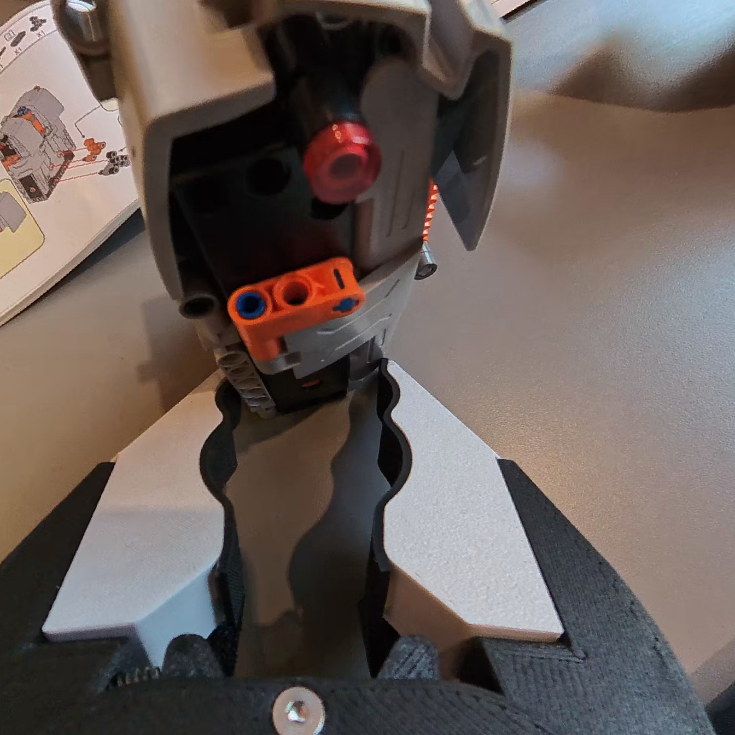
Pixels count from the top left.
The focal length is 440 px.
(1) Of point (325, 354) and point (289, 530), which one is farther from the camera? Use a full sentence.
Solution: Between point (289, 530) and point (325, 354), the one lying at greater depth is point (289, 530).
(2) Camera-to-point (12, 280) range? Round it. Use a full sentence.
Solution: From where the picture was taken, point (12, 280) is about 0.16 meters away.
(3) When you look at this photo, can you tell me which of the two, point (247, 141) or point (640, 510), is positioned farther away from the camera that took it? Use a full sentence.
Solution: Out of point (247, 141) and point (640, 510), the one further from the camera is point (640, 510).
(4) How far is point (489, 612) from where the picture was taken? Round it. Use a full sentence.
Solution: From where the picture was taken, point (489, 612) is about 0.06 meters away.
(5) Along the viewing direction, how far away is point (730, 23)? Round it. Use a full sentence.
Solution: The estimated depth of point (730, 23) from the camera is 0.22 meters.
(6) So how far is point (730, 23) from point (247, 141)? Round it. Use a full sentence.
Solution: As the crow flies, point (730, 23) to point (247, 141) is 0.26 meters.
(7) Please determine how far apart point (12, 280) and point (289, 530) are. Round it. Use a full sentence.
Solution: The distance of point (12, 280) from point (289, 530) is about 0.14 meters.
